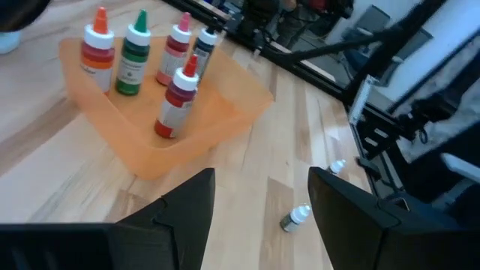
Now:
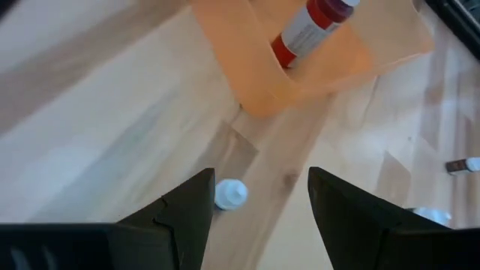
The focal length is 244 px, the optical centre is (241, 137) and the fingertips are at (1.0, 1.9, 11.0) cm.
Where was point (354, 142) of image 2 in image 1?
[239, 178]
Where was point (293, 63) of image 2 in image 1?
[173, 133]
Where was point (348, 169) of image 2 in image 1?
[237, 200]
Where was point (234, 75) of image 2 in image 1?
[123, 154]
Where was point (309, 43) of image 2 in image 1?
[176, 118]
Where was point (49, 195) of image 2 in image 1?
out of view
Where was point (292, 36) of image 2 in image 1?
[163, 116]
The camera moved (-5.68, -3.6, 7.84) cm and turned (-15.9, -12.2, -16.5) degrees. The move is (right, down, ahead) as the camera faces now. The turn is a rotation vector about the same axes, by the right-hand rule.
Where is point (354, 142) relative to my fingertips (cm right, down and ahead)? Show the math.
Same point in image 1: (239, 178)
Lens distortion: small
Corrected for the turn = (239, 178) rotated by (15.9, 12.2, 16.5) degrees = (289, 116)
Shift in x = 289 - 354 = -65 px
Pixels from centre = 289 - 241 = 48 px
Depth = (focal length · move right - pixels from centre · move ahead) / shift = (244 · (-5.68) - 48 · 7.84) / (-65) = (-1385.92 - 376.32) / (-65) = -1762.24 / (-65) = 27.1 cm
Right of the camera = (x - centre x) · depth / focal length = (354 - 241) · 27.1 / 244 = 12.6 cm
Down from the camera = (y - centre y) · depth / focal length = (142 - 137) · 27.1 / 244 = 0.6 cm
From the fingertips = (right, down, depth) - fingertips = (12.6, 0.6, 27.1) - (1.0, 1.9, 11.0) = (11.6, -1.3, 16.1) cm
Between the fingers? no
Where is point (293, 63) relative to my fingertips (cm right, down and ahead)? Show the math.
Same point in image 1: (173, 133)
Lens distortion: small
Corrected for the turn = (173, 133) rotated by (15.9, 12.2, 16.5) degrees = (238, 53)
Shift in x = 238 - 293 = -55 px
Pixels from centre = 238 - 241 = -3 px
Depth = (focal length · move right - pixels from centre · move ahead) / shift = (244 · (-5.68) - (-3) · 7.84) / (-55) = (-1385.92 - (-23.52)) / (-55) = -1362.4 / (-55) = 24.8 cm
Right of the camera = (x - centre x) · depth / focal length = (293 - 241) · 24.8 / 244 = 5.3 cm
Down from the camera = (y - centre y) · depth / focal length = (63 - 137) · 24.8 / 244 = -7.5 cm
From the fingertips = (right, down, depth) - fingertips = (5.3, -7.5, 24.8) - (1.0, 1.9, 11.0) = (4.3, -9.4, 13.8) cm
Between the fingers? no
